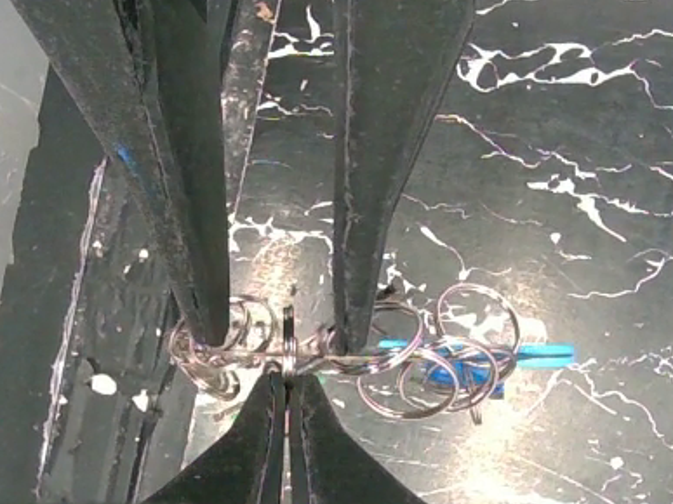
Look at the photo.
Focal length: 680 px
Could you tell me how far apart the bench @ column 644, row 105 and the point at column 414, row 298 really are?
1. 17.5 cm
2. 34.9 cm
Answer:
1. 17.5 cm
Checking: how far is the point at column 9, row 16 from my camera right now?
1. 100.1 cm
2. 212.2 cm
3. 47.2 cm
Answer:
3. 47.2 cm
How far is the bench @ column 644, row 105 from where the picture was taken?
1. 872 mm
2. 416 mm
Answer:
2. 416 mm
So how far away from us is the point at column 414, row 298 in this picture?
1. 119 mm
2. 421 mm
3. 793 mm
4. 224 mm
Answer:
2. 421 mm
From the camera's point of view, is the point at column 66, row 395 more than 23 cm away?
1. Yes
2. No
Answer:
1. Yes
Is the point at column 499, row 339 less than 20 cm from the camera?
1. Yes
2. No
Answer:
2. No
